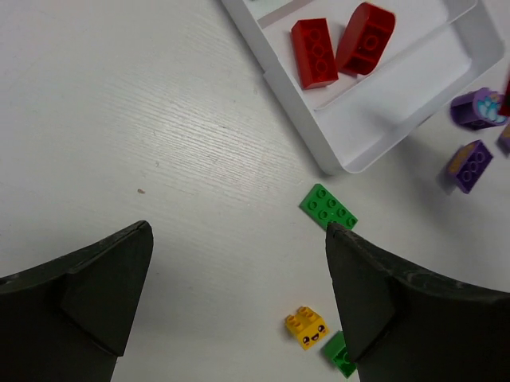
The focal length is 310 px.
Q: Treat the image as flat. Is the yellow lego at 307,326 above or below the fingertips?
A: below
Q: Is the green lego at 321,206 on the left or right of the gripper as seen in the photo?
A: right
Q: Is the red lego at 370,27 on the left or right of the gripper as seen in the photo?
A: right
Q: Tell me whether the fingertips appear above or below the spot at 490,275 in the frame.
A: above
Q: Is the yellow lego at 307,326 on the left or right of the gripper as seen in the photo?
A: right
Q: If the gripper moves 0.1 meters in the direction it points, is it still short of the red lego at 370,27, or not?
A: yes
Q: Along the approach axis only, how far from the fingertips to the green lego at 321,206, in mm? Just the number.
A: 121
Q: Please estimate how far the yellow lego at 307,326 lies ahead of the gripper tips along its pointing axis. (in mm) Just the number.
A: 12
